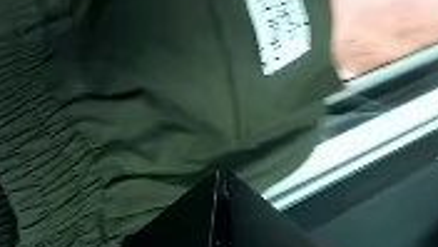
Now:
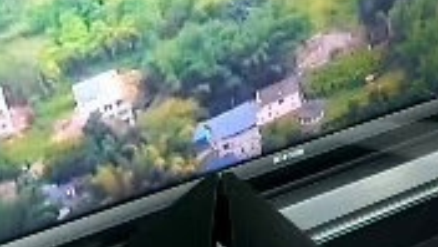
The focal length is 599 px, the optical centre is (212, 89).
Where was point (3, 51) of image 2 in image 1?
out of view
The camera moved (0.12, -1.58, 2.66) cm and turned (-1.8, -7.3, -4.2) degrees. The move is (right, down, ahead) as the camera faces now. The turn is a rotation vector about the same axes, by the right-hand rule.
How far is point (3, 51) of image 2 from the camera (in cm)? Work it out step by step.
In image 1: out of view, so can't triangulate
Depth ≈ 29.9 cm
